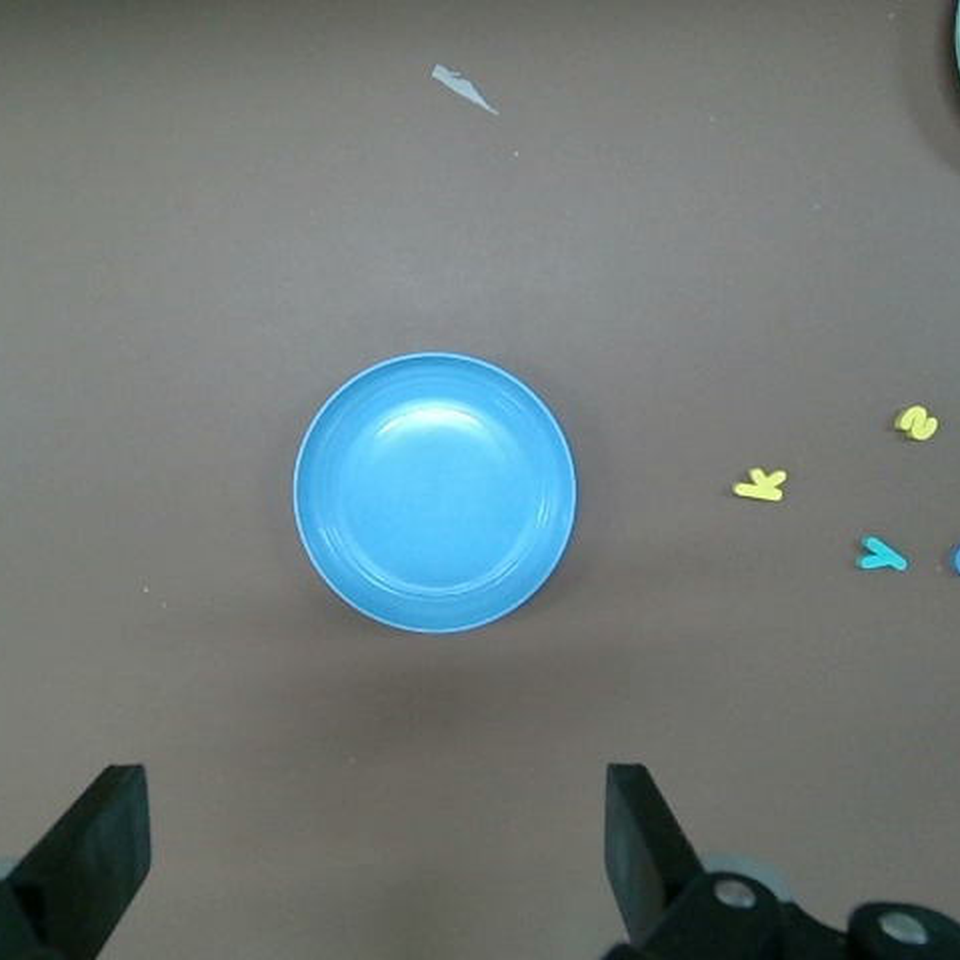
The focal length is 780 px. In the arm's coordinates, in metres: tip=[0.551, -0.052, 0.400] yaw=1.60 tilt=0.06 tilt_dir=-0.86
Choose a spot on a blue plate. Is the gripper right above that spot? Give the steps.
Blue plate: pixel (433, 479)
Going straight down, the gripper lands at: (440, 505)
Gap right in the image ≈ -0.005 m
Gap up in the image ≈ 0.018 m
Image right, in the arm's axes = (cos(yaw), sin(yaw)) = (cos(1.60), sin(1.60)) = (-0.029, 1.000)
Image up, in the arm's axes = (-sin(yaw), cos(yaw)) = (-1.000, -0.029)
Move = gap right · image right + gap up · image up = -0.005 · (-0.029, 1.000) + 0.018 · (-1.000, -0.029) = (-0.018, -0.006) m
New position = tip + move = (0.551, -0.052) + (-0.018, -0.006) = (0.533, -0.058) m
Length of the move = √((-0.018)² + (-0.006)²) = 0.019 m
Lined up (within 0.02 m)? 0.019 < 0.02, so yes
